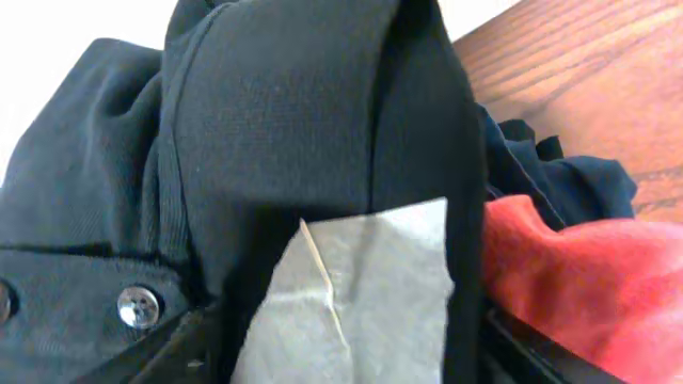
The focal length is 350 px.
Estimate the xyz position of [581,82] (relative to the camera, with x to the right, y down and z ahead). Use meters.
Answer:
(0.134, -0.062, 0.195)

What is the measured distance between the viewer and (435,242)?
66 millimetres

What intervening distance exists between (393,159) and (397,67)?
1.8 centimetres

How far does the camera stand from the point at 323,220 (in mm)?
70

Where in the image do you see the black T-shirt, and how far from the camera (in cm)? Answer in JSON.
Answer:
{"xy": [308, 139], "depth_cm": 6.9}

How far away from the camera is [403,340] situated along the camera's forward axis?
67 mm

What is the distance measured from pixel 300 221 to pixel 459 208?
3.2cm

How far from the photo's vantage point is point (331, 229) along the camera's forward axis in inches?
2.75

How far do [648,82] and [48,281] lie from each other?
26.0cm

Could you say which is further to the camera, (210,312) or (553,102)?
(553,102)

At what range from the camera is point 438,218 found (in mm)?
66

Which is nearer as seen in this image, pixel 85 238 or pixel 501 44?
pixel 85 238

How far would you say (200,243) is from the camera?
0.077m

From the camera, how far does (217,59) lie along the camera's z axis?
76mm

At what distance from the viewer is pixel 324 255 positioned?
0.069 metres

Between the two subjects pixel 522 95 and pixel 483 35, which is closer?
pixel 522 95

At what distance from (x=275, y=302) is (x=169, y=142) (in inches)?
1.70

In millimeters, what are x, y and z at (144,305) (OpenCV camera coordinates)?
(-46, 26, 79)
